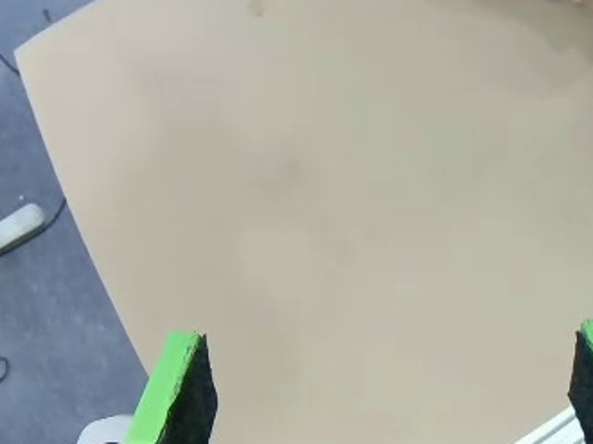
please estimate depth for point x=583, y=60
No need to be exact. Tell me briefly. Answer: The camera is 611 millimeters from point x=583, y=60.
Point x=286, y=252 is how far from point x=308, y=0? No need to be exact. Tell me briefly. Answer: Looks like 256 millimeters.
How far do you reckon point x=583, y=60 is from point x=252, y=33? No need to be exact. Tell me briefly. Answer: That's roughly 342 millimeters.
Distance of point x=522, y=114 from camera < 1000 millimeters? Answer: Yep
